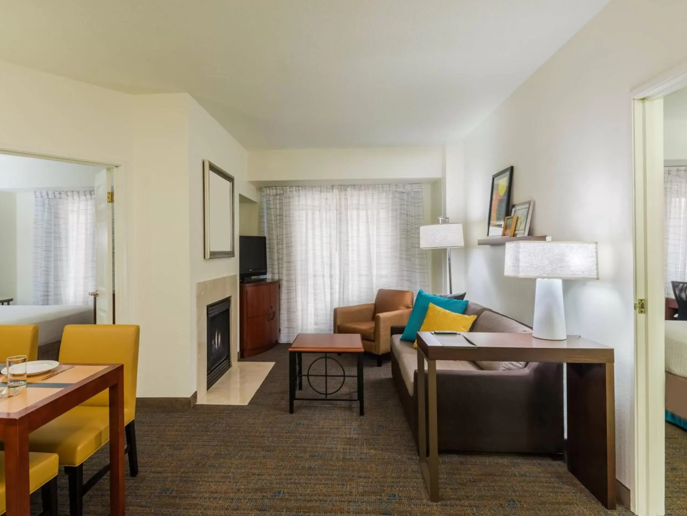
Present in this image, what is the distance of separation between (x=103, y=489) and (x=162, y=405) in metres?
1.11

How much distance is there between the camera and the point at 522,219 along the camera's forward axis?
302 centimetres

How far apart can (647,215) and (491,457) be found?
1618mm

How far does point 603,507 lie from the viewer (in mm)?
1950

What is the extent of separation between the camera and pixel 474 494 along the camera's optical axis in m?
2.02

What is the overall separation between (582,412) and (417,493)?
3.28 feet

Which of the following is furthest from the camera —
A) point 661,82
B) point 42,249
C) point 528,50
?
point 42,249

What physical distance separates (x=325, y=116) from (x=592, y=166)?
92.3 inches

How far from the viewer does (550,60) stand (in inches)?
105

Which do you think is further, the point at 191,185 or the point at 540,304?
the point at 191,185

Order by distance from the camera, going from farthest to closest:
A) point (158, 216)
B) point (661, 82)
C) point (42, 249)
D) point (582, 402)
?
point (42, 249), point (158, 216), point (582, 402), point (661, 82)

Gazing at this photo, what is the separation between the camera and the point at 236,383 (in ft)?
12.3

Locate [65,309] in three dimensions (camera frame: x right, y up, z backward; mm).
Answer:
(-3101, -575, -4052)

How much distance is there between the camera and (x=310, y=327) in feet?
18.0

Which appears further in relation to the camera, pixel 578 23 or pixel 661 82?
pixel 578 23

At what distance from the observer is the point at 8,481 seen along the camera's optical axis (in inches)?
47.3

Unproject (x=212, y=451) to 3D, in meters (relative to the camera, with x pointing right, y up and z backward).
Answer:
(-0.85, -1.25, -2.40)

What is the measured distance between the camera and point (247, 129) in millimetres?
4047

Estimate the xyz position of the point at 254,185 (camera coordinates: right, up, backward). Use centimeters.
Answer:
(-126, 102, -528)

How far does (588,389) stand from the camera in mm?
2085

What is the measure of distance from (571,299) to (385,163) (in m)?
3.13

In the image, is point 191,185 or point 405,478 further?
point 191,185

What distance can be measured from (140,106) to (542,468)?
3.90m
